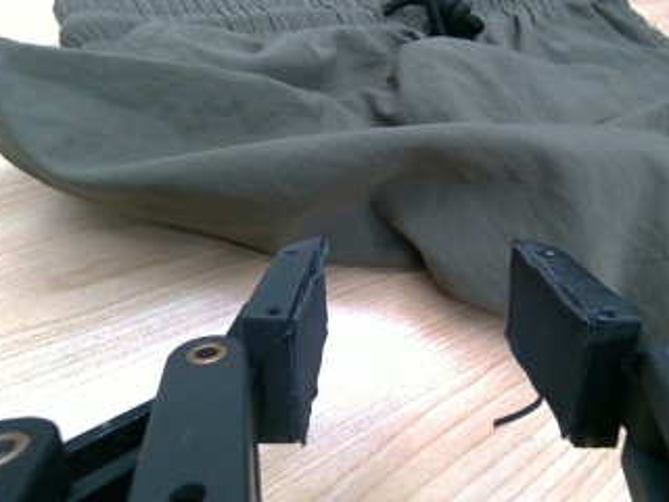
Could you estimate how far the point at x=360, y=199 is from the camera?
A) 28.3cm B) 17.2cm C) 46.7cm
B) 17.2cm
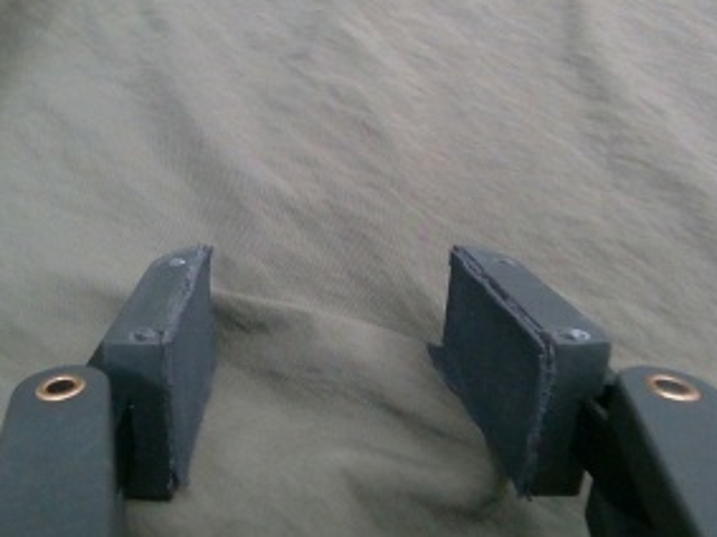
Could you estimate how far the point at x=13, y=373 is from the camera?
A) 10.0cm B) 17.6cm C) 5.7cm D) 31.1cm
A) 10.0cm
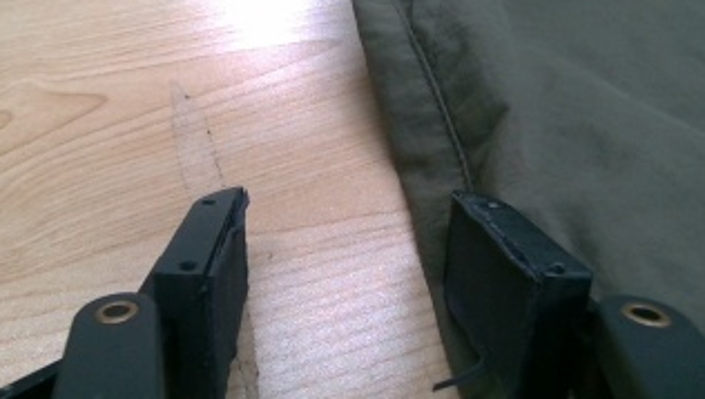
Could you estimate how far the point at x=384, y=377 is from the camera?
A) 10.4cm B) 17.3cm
A) 10.4cm
